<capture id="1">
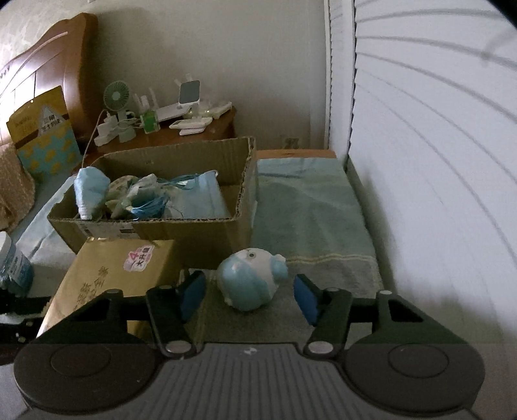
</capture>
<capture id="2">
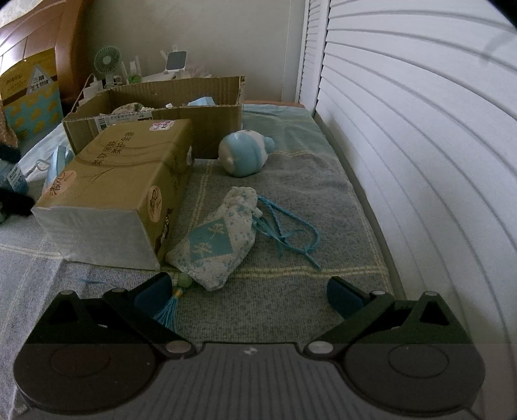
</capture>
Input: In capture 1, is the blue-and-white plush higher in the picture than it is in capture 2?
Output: no
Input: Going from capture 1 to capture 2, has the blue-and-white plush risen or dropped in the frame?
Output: risen
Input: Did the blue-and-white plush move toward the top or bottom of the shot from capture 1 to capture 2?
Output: top
